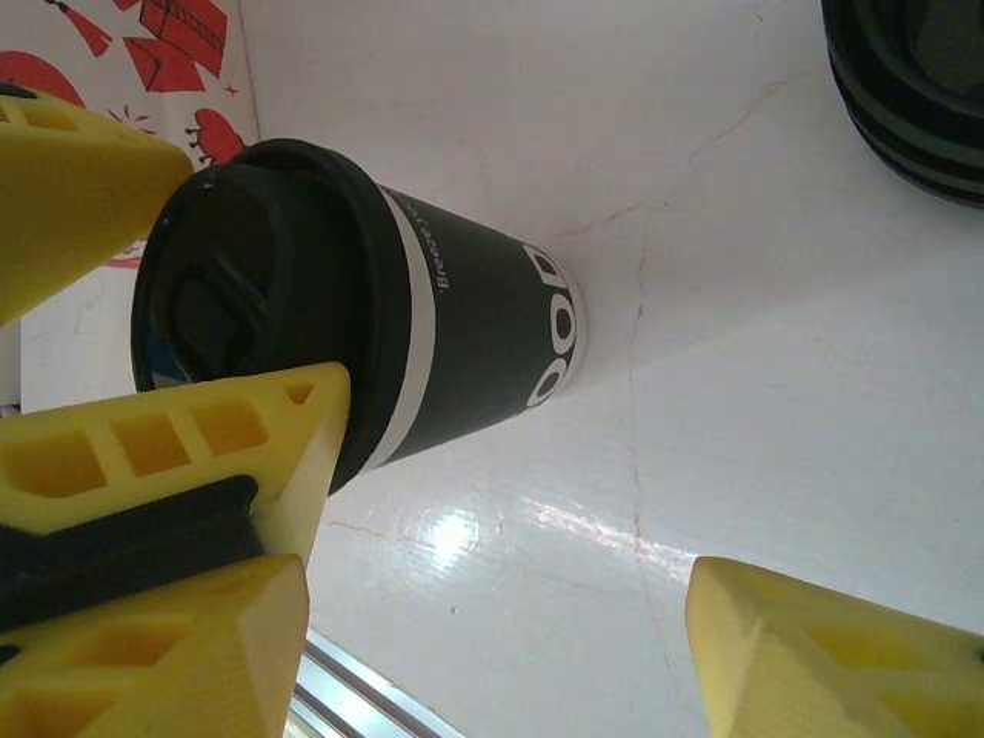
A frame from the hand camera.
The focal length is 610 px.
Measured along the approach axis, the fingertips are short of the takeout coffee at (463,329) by 0.060 meters.
